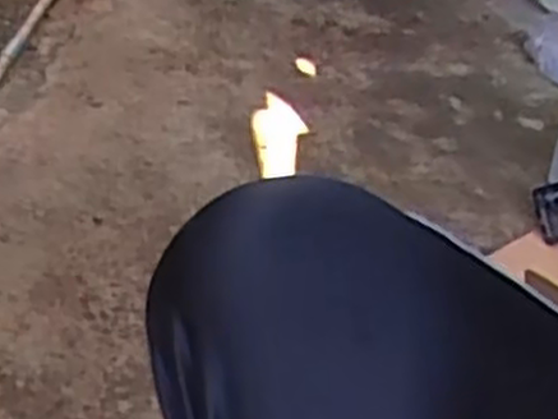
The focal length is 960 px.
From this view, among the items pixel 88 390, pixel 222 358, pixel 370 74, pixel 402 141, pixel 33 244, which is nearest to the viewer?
pixel 222 358

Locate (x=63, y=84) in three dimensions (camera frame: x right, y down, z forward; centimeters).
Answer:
(-32.9, -19.0, 144.5)

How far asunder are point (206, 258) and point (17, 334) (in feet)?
2.076

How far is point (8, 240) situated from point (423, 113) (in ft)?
2.174

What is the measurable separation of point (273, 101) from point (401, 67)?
10.67 inches

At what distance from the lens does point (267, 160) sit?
1.350 meters

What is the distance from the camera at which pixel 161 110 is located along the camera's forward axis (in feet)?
4.546

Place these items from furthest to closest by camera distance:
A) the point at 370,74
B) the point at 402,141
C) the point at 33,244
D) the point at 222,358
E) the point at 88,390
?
1. the point at 370,74
2. the point at 402,141
3. the point at 33,244
4. the point at 88,390
5. the point at 222,358

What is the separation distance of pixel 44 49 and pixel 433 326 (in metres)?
1.210

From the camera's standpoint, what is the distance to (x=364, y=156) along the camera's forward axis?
1.353 metres

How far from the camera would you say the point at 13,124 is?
1.344 m

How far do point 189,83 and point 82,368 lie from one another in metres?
0.580

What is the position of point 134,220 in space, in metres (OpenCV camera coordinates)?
(-0.178, 0.014, 1.185)

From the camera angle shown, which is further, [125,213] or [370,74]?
[370,74]

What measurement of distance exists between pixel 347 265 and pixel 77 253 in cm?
74.0

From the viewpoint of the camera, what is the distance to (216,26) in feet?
5.321

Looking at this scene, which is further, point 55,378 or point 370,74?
point 370,74

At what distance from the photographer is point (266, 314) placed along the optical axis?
424mm

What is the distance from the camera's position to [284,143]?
4.479ft

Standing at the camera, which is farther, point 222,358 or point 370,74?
point 370,74

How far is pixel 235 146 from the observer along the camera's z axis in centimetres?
134.2

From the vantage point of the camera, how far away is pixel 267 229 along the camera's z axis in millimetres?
446

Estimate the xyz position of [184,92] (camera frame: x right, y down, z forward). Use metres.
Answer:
(-0.141, -0.174, 1.427)
